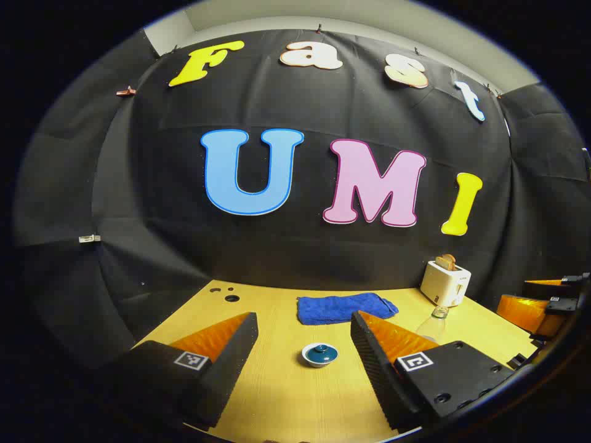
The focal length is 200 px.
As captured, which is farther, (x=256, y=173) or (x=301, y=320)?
(x=256, y=173)

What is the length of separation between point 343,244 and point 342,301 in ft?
0.25

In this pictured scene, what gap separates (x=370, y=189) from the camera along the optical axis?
20.8 centimetres

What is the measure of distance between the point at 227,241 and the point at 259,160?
11.6 cm

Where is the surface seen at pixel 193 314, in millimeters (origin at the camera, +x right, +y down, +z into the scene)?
(-106, 107, 163)

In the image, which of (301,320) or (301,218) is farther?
(301,218)

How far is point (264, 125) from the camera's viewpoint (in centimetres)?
20.1

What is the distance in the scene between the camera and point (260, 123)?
0.658ft

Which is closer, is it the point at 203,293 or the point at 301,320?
the point at 301,320

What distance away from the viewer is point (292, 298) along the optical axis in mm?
219

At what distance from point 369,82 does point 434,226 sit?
0.24 metres

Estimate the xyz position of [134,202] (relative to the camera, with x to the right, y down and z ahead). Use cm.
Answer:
(-22.6, -3.3, 20.7)

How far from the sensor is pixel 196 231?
0.746 ft

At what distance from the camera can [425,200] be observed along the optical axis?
212 mm

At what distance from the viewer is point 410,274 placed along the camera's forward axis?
0.24 m

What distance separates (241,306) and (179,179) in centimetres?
18.6

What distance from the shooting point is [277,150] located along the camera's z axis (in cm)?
20.3

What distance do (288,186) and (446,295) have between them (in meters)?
0.25

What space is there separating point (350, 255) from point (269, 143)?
177mm

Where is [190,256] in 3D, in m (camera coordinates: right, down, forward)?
(-0.144, 0.053, 0.238)

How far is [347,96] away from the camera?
19.2 centimetres
